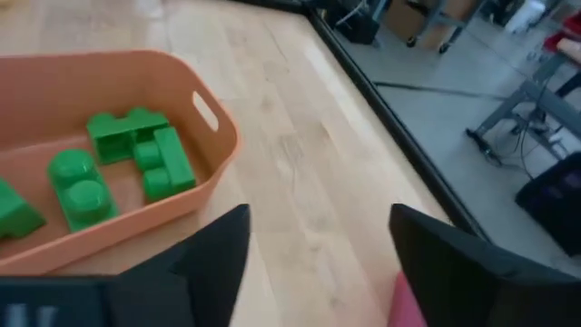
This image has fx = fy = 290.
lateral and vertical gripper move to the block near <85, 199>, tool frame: left: 15.1 centimetres / down: 3.6 centimetres
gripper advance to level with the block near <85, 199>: 8.0 centimetres
